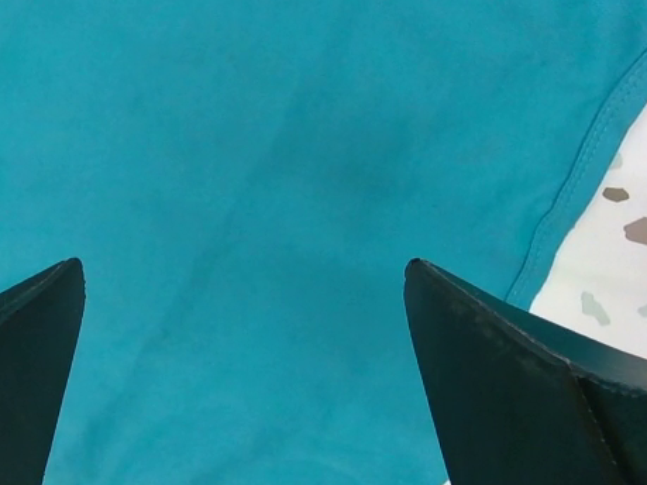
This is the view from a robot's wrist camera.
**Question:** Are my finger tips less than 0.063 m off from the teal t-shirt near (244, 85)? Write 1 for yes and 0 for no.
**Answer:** 0

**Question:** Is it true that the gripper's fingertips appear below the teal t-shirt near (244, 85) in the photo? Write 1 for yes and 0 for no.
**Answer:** 1

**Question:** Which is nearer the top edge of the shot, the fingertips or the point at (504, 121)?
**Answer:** the point at (504, 121)

